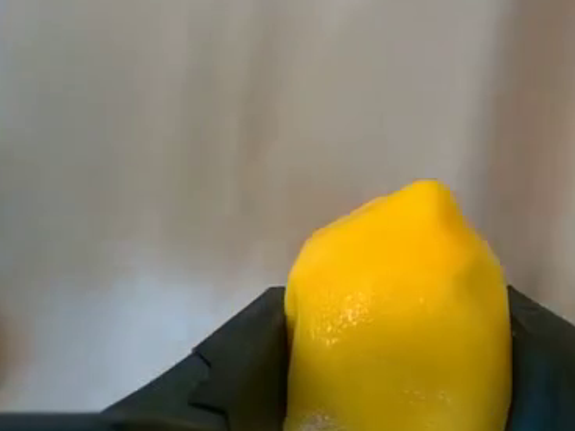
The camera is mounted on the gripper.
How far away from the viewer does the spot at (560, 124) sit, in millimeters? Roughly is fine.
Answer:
165 millimeters.
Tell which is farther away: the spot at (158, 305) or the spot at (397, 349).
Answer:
The spot at (158, 305).
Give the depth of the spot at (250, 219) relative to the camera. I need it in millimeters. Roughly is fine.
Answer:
155 millimeters.
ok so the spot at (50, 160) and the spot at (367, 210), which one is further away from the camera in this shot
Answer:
The spot at (50, 160).
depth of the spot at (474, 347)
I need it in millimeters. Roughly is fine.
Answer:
78 millimeters.
